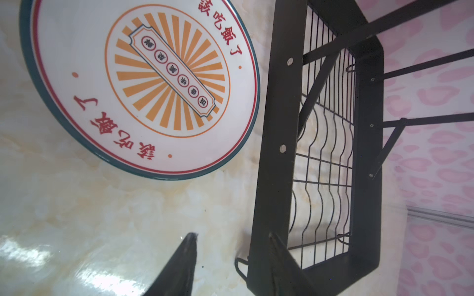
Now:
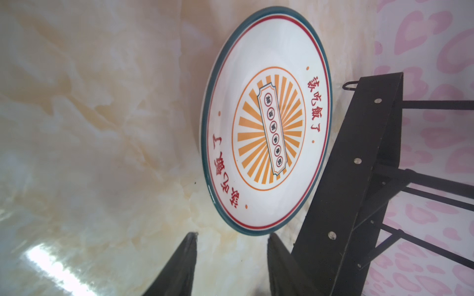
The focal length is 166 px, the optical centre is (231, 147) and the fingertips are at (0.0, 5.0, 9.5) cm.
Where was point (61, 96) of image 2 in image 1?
out of view
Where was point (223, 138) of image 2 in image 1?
[100, 98]
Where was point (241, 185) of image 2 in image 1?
[156, 137]
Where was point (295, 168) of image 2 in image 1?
[230, 102]
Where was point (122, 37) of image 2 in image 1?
out of view
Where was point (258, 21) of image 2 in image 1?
out of view
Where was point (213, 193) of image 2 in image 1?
[101, 152]
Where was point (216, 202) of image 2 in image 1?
[111, 160]
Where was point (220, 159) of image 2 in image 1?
[104, 119]
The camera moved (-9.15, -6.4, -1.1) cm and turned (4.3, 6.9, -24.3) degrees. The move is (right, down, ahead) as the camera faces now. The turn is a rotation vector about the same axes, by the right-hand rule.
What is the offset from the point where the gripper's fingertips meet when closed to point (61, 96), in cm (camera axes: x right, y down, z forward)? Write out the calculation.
Match in image 1: out of view, so can't triangulate
Estimated depth ~ 8.0 cm
Right of the camera ~ -8.3 cm
Down from the camera ~ -2.3 cm
From the fingertips = (right, down, depth) - fingertips = (-8.3, -2.3, 8.0) - (0.0, 5.0, 9.5) = (-8.3, -7.3, -1.5) cm
Would closing now pinch that exact spot? no
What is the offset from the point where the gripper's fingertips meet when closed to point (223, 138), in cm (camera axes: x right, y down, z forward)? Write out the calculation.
Match in image 1: (100, 98)
Lens distortion: small
Without the rotation = (100, 98) rotated by (-4.3, -6.9, 24.3) degrees = (103, 50)
Parallax in x = 103 - 223 = -120 px
Pixels from centre = 103 - 231 = -128 px
Depth = (focal length * move right - pixels from centre * move ahead) / parallax = (166 * (-9.15) - (-128) * (-1.1)) / (-120) = (-1518.9 - 140.8) / (-120) = -1659.7 / (-120) = 13.8 cm
Right of the camera = (x - centre x) * depth / focal length = (223 - 231) * 13.8 / 166 = -0.7 cm
Down from the camera = (y - centre y) * depth / focal length = (138 - 147) * 13.8 / 166 = -0.7 cm
From the fingertips = (right, down, depth) - fingertips = (-0.7, -0.7, 13.8) - (0.0, 5.0, 9.5) = (-0.7, -5.7, 4.3) cm
Would closing now pinch that exact spot? no
